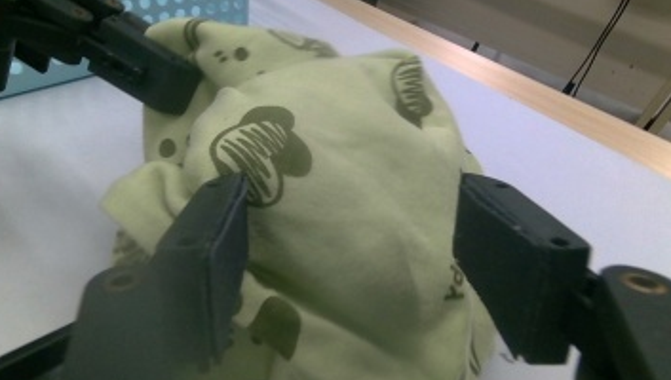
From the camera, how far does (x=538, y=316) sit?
0.073 m

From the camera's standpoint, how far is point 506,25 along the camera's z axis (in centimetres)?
137.5

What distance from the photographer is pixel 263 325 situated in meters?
0.100

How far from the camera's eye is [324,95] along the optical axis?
0.408 feet

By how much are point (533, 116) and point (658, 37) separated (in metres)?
1.098

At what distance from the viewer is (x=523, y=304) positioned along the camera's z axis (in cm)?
7.6

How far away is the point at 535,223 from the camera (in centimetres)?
7.6

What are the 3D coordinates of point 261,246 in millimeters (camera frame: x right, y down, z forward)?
(-18, 14, 101)

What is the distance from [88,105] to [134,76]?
190 millimetres

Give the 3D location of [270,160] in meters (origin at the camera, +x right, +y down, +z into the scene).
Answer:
(-0.016, -0.007, 0.100)

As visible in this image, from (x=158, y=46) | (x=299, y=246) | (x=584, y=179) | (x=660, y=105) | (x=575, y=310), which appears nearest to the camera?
(x=575, y=310)

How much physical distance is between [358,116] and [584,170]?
0.265 meters

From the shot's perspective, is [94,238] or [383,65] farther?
[94,238]

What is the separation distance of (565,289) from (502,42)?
1533 mm

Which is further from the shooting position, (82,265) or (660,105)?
(660,105)

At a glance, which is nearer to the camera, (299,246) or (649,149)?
(299,246)

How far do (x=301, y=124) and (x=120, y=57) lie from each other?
92 millimetres

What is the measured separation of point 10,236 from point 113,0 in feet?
0.472

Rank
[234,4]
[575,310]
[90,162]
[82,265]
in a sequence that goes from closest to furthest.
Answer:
[575,310] < [82,265] < [90,162] < [234,4]

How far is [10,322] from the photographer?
7.33 inches

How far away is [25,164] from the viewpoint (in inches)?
10.10

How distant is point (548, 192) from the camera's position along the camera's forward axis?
0.294 metres

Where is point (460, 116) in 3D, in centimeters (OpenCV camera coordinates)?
(10.6, -6.2, 35.4)
